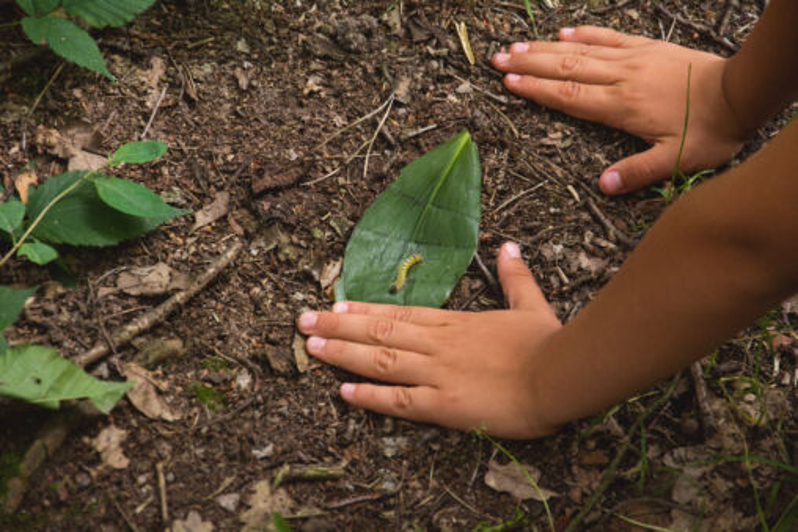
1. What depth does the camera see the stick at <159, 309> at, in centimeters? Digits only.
52
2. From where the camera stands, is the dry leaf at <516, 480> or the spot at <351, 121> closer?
dry leaf at <516, 480>
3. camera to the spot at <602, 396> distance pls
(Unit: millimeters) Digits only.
474
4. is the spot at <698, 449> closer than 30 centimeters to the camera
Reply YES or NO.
NO
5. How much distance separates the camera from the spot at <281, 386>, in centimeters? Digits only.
52
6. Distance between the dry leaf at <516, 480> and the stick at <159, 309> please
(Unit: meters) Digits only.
0.23
